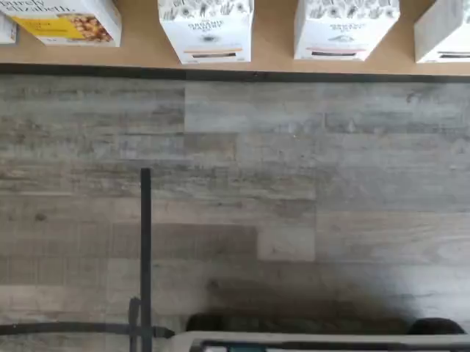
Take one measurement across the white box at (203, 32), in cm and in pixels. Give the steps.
Physical span ≈ 12.2 cm
Edge pixels: (164, 32), (251, 32)
Apparent span = 251 - 164 = 87 px
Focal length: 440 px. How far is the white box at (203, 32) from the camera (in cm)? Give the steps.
Depth = focal length · physical span / apparent span = 440 · 12.2 / 87 = 61.7 cm
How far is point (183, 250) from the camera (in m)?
0.82
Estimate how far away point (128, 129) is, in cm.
83.5
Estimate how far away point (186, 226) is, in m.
0.82
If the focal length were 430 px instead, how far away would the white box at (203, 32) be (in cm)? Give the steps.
Depth = focal length · physical span / apparent span = 430 · 12.2 / 87 = 60.3 cm
